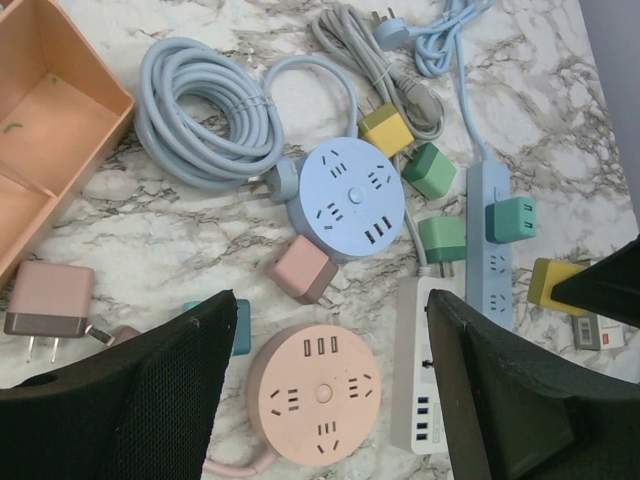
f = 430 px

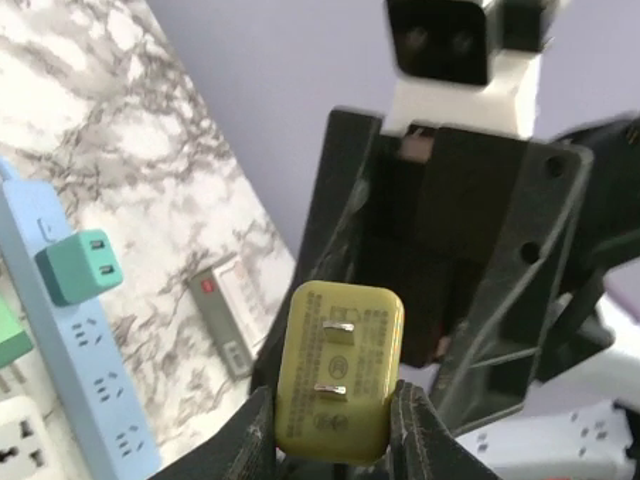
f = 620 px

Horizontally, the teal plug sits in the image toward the left.
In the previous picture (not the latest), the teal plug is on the right.
